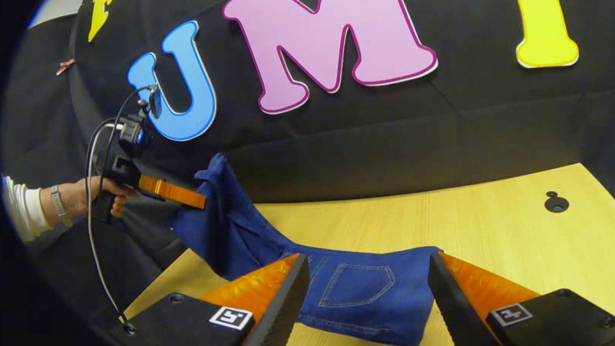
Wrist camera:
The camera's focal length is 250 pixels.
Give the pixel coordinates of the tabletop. column 520, row 229
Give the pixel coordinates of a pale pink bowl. I can't answer that: there isn't a pale pink bowl in the photo.
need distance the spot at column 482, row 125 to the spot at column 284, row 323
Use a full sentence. From the spot at column 482, row 125 to the spot at column 284, row 323 it is 468 millimetres.
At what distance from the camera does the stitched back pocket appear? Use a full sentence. The stitched back pocket lies at roughly 370 millimetres from the camera.
